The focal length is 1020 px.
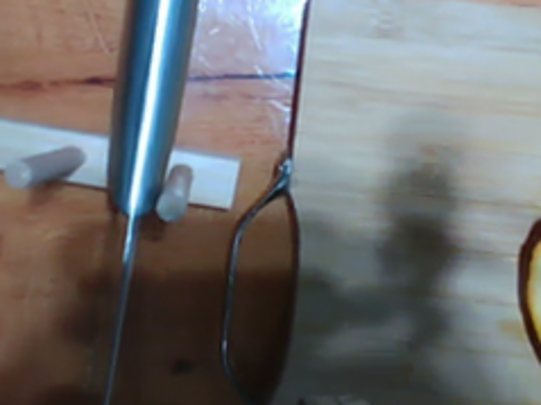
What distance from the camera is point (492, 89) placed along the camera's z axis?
15.43 inches

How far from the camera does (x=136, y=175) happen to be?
31.7 cm

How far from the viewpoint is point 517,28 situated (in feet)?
1.280

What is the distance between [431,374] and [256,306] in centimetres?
7.2

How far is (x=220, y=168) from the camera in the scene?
40.2 centimetres

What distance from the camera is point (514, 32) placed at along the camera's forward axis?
15.37 inches

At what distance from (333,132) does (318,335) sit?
7.9 centimetres

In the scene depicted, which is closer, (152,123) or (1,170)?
(152,123)

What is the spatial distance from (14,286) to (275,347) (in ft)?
0.355

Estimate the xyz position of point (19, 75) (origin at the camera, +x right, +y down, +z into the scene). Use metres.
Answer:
(-0.100, -0.051, 0.401)

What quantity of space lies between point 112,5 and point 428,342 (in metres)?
0.180

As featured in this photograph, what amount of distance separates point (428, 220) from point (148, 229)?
109 mm

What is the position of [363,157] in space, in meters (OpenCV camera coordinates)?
(0.035, -0.017, 0.392)

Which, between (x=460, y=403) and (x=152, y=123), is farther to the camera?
(x=460, y=403)

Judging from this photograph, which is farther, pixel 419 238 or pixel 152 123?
pixel 419 238

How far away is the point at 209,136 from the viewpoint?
407 mm

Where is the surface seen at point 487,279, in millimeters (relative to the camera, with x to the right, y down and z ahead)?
(82, 29, 399)

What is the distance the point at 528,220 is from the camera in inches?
15.64

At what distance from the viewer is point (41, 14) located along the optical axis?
399mm

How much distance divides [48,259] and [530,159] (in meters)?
0.191

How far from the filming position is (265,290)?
413 mm
